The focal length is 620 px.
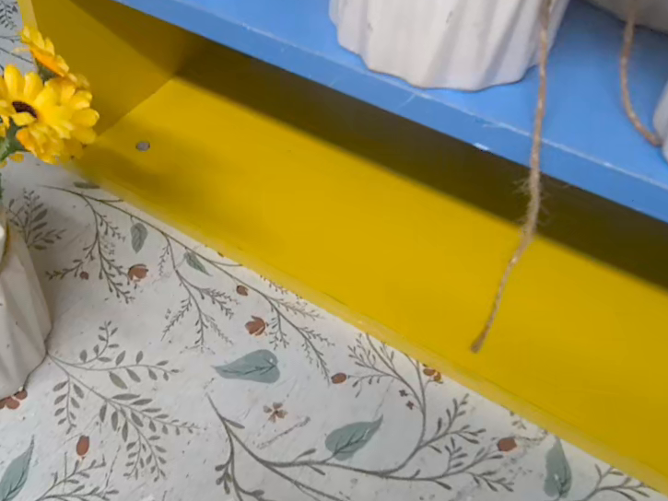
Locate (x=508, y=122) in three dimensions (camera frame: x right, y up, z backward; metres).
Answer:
(0.061, 0.043, -0.234)

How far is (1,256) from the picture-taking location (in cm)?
25.7

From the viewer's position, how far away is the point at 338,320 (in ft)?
1.14

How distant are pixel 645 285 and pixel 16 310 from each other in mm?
339

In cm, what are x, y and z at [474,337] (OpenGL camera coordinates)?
(7.2, -4.4, -34.1)

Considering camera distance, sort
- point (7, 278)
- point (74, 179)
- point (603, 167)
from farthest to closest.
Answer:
point (74, 179) > point (7, 278) > point (603, 167)

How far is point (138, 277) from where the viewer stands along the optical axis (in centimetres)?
35.1

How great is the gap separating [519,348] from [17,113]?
0.26 metres

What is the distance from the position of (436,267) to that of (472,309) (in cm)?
3.2

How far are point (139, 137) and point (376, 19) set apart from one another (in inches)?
9.22

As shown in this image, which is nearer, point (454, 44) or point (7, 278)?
point (454, 44)

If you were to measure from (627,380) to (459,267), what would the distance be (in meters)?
0.10

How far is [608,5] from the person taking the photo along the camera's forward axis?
0.29m

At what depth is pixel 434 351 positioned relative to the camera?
33.3 cm

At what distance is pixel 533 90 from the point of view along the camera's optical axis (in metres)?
0.25

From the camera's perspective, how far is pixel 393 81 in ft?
0.80

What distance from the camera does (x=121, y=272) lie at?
0.35 m

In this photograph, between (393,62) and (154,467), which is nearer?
(393,62)

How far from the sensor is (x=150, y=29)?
414mm

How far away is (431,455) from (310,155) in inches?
8.04

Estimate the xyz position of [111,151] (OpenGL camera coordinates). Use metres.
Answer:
(-0.151, 0.062, -0.403)

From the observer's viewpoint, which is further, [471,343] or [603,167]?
[471,343]

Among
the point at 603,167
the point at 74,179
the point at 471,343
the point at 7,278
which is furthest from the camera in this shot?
the point at 74,179
